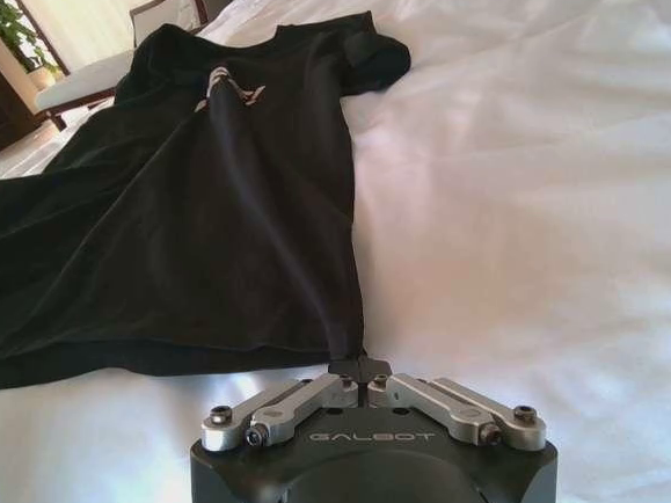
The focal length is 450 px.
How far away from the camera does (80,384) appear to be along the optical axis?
0.955ft

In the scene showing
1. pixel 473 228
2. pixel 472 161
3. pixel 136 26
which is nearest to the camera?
pixel 473 228

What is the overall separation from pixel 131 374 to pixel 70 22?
4.58 m

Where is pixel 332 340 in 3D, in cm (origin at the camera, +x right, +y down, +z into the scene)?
(-0.2, 4.8, 24.3)

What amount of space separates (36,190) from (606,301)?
54.7cm

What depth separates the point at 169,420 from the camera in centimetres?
25.1

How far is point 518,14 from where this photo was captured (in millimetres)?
529

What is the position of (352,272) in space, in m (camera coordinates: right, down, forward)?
(0.010, 0.013, 0.274)

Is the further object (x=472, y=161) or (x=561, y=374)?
(x=472, y=161)

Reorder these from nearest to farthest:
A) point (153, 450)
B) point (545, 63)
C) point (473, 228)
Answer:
point (153, 450), point (473, 228), point (545, 63)

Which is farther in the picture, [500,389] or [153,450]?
[153,450]

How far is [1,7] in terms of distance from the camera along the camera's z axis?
14.639 ft

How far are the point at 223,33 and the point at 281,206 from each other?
2.828 feet

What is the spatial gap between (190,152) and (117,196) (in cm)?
8.6

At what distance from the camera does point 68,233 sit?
1.416 ft

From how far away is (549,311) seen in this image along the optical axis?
223mm

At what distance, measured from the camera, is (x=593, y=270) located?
230 mm

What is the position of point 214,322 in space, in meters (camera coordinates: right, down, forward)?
(-0.076, 0.045, 0.285)

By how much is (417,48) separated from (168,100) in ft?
1.20

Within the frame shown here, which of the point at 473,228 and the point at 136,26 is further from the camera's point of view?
the point at 136,26

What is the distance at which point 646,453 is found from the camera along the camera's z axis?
173mm

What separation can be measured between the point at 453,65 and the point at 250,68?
0.32 metres

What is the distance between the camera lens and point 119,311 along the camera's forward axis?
318 mm
